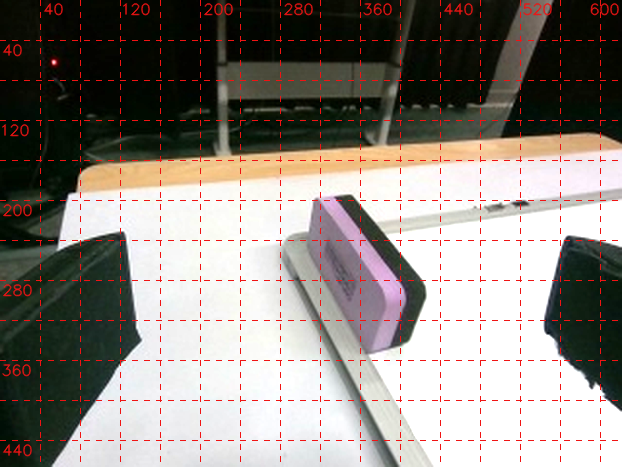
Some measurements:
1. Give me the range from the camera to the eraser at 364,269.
Around 0.247 meters.
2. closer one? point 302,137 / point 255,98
Point 255,98.
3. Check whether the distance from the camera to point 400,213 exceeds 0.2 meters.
Yes.
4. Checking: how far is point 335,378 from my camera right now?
Around 0.250 meters.
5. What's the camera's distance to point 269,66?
Around 1.765 meters.
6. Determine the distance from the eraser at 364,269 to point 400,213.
Around 0.174 meters.
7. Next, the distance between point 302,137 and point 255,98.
Around 0.357 meters.
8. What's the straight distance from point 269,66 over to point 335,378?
Around 1.717 meters.
